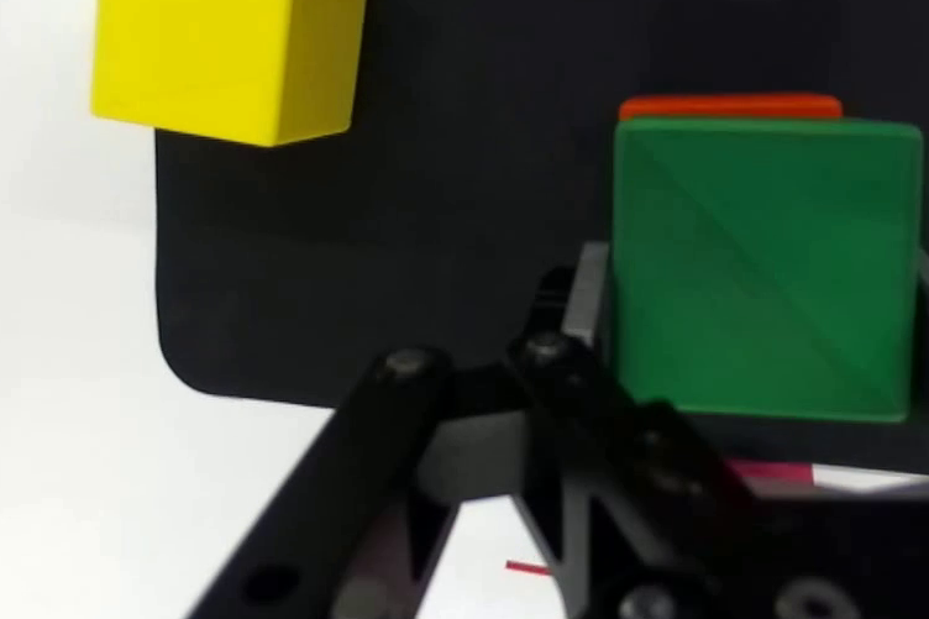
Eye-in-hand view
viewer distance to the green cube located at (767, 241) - 152 millimeters
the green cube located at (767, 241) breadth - 51 millimeters
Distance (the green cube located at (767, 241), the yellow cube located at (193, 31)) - 149 millimeters
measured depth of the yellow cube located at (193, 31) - 217 millimeters
